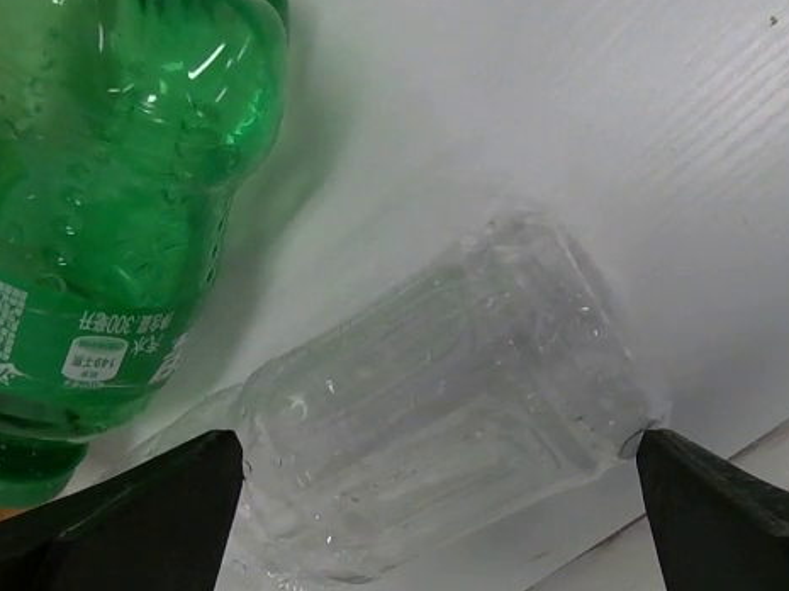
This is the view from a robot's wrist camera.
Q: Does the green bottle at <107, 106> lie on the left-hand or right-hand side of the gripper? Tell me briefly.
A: For alignment with the green bottle at <107, 106>, the direction of travel is left.
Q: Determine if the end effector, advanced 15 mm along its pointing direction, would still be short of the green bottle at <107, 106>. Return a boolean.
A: True
